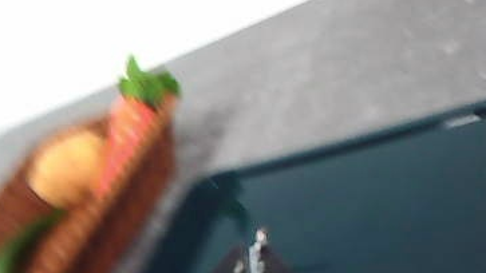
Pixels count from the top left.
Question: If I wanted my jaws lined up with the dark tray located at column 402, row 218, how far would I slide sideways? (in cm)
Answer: Right 8.9 cm.

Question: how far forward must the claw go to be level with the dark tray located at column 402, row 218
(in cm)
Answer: 19.6 cm.

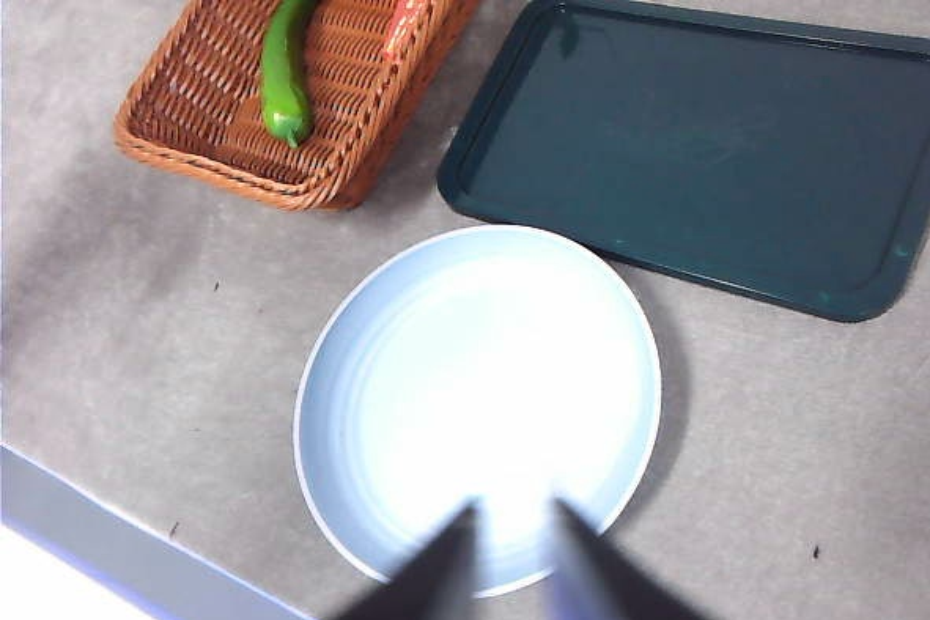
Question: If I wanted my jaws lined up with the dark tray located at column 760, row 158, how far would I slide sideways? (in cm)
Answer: Right 13.2 cm.

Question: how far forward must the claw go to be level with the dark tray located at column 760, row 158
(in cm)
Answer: 28.2 cm.

